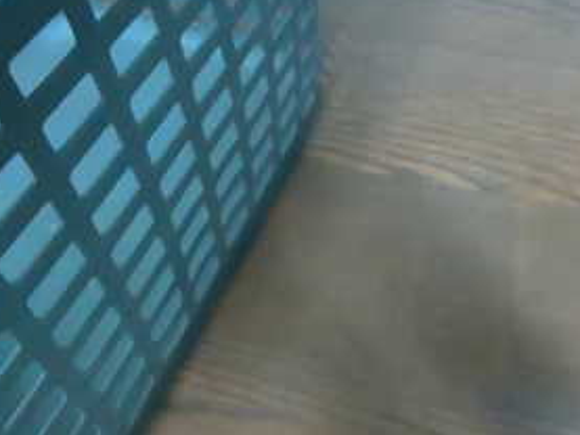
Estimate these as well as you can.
**At what distance from the camera does point (82,398) appear?
A. 11 in
B. 6 in**
A. 11 in

**Camera distance of point (486,189)?
A. 4 in
B. 18 in
C. 9 in
D. 2 in**
B. 18 in

**Judging from the image, how far is point (333,139) from point (486,189)? A rough figure will do.**
5 in

**Now determine: point (256,235) or point (80,364), which is farther from the camera?
A. point (80,364)
B. point (256,235)**
B. point (256,235)

**Can you tell how far point (333,139) is from the camera?
A. 20 in
B. 54 in
C. 33 in
D. 89 in**
A. 20 in

**How far is point (256,235) to point (80,364)?
A. 3 in
B. 16 in
C. 7 in
D. 2 in**
C. 7 in

**distance from camera to point (357,130)?
A. 31 in
B. 20 in
C. 13 in
D. 48 in**
B. 20 in

**How far is point (252,32) from me, looking through this camera?
A. 4 in
B. 7 in
C. 13 in**
C. 13 in

